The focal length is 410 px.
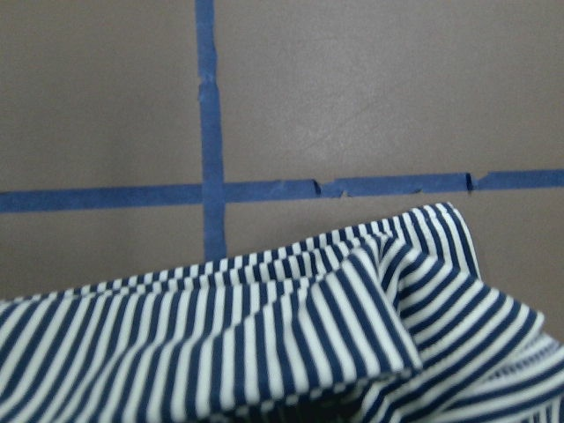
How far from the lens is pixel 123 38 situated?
0.677 feet

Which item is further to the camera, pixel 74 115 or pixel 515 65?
pixel 515 65

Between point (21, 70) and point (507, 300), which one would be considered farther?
point (21, 70)

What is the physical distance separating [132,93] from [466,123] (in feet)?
0.562

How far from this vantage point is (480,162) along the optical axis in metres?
0.209

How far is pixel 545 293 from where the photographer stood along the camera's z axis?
7.49 inches

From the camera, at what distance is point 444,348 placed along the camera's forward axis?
14.5 centimetres

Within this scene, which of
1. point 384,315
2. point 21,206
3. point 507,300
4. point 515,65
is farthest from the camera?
point 515,65

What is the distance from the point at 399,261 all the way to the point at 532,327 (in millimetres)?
53

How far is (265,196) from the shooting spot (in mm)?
190

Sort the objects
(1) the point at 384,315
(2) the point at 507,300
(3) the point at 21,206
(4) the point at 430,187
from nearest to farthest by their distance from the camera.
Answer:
1. (1) the point at 384,315
2. (2) the point at 507,300
3. (3) the point at 21,206
4. (4) the point at 430,187

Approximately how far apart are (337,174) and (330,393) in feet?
0.324

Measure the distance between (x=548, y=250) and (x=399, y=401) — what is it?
0.113 metres

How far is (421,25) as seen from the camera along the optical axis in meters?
0.232

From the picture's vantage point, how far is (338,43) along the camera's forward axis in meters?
0.222

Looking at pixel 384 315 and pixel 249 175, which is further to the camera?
pixel 249 175

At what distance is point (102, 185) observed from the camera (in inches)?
7.23

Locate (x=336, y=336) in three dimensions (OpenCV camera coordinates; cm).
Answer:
(1.6, 3.7, 12.1)

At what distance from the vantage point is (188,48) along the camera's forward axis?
21.0cm

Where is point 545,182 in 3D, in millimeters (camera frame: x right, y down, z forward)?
(135, -14, 209)

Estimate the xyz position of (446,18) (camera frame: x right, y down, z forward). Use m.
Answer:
(0.095, -0.112, 0.236)

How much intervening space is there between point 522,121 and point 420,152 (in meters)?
0.064

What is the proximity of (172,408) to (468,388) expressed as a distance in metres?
0.100
